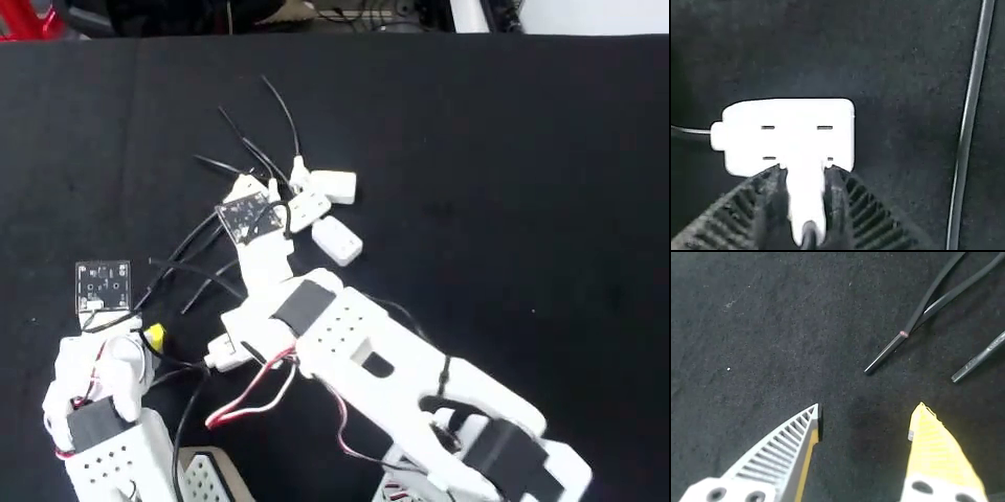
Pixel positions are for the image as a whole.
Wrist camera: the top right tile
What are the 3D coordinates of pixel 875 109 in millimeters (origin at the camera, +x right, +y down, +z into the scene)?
(15, -6, 172)

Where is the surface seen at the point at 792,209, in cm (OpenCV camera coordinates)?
(-1.3, 2.4, 12.4)

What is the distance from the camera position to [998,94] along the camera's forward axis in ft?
0.536

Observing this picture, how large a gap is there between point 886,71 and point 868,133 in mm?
26

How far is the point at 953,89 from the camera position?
6.52 inches

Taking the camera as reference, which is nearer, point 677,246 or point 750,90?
point 677,246

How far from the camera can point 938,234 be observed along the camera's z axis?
0.584 ft

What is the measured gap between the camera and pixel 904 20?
164 mm

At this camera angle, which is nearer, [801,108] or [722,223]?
[722,223]

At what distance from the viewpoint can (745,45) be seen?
176 mm

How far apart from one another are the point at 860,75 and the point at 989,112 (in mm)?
51

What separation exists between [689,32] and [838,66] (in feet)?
0.215

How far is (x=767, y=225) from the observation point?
0.356 ft

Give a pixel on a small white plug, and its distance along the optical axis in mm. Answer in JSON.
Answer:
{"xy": [807, 210], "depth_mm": 123}

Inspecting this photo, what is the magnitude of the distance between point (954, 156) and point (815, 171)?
0.215 feet

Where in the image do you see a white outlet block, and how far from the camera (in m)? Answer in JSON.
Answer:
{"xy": [787, 134], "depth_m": 0.153}

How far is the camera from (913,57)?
166mm

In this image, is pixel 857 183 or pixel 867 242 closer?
pixel 867 242

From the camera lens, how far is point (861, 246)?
0.097 m
